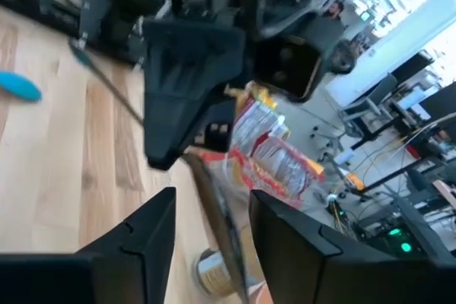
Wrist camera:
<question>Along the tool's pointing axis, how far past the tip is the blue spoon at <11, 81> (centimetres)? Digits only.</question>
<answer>24.5</answer>
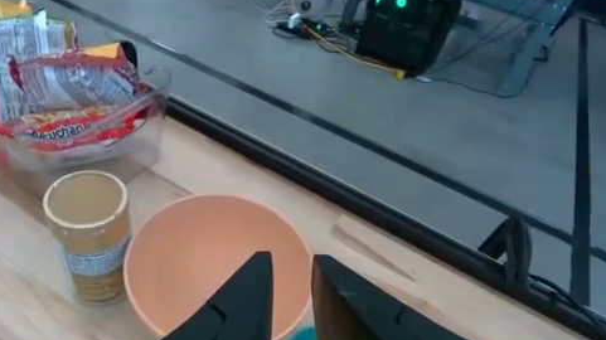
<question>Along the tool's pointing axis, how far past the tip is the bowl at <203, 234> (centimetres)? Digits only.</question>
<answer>25.3</answer>
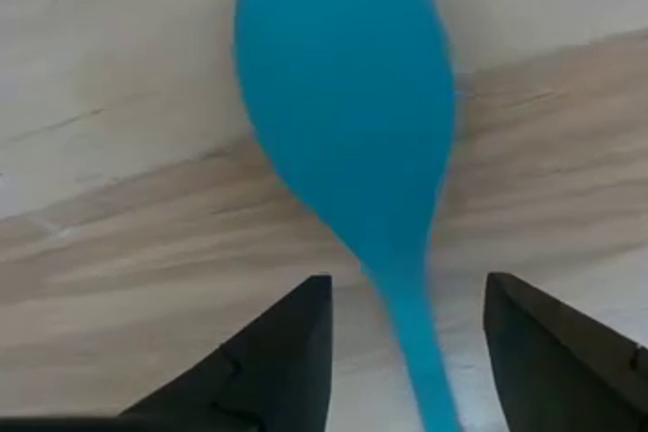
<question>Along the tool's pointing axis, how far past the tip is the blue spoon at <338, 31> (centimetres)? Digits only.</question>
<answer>1.0</answer>
